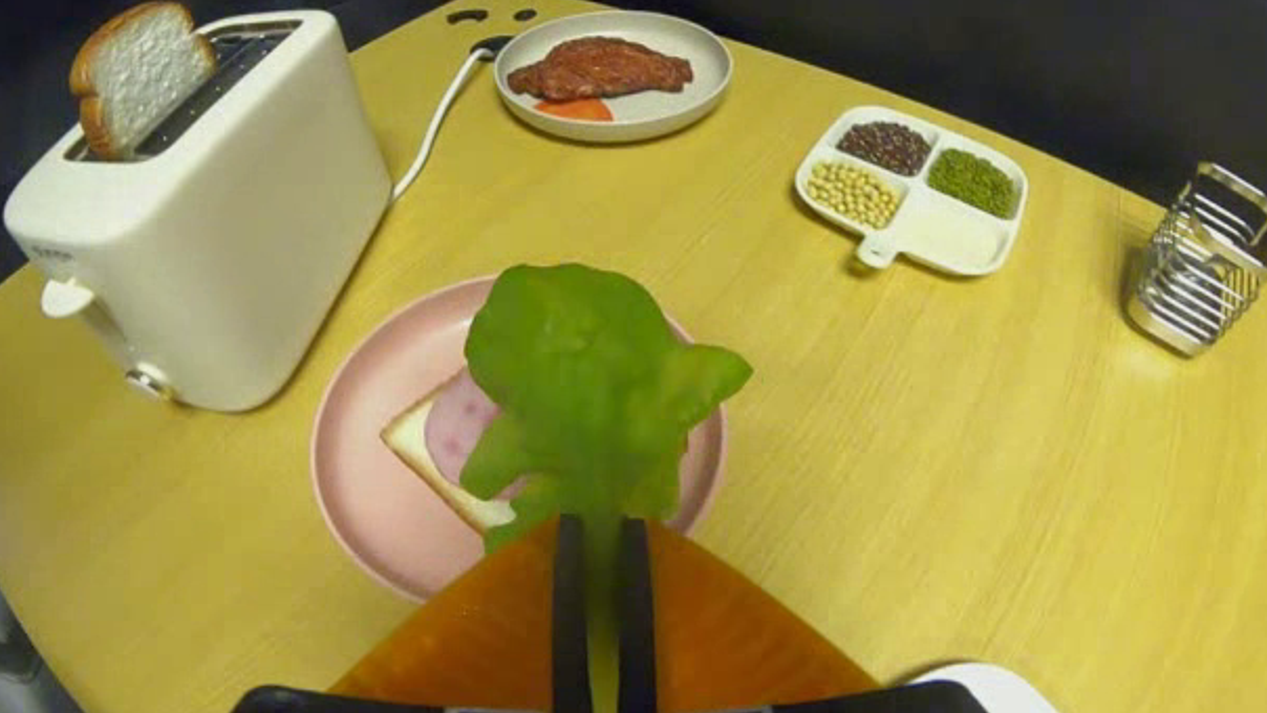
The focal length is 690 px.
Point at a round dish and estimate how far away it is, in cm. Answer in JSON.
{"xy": [697, 101], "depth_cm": 50.9}
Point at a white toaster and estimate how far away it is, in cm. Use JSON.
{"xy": [206, 248], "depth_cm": 28.3}
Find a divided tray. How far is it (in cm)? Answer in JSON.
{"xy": [961, 240], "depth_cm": 41.3}
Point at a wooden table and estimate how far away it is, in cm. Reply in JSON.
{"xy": [1035, 489], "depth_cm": 29.4}
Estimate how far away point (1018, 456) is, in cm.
31.0
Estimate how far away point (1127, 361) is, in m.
0.344
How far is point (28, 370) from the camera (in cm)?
37.1
